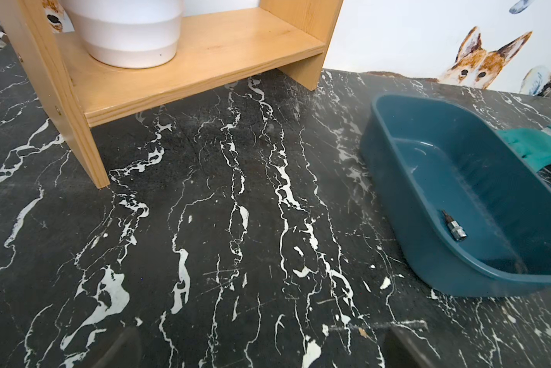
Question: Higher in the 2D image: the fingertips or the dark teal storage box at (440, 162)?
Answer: the dark teal storage box at (440, 162)

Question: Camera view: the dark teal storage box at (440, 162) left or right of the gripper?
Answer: right

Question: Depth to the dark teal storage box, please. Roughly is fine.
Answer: approximately 0.37 metres

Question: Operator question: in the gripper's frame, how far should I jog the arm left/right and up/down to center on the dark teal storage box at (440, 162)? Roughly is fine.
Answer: 0.26 metres to the right, 0.04 metres down

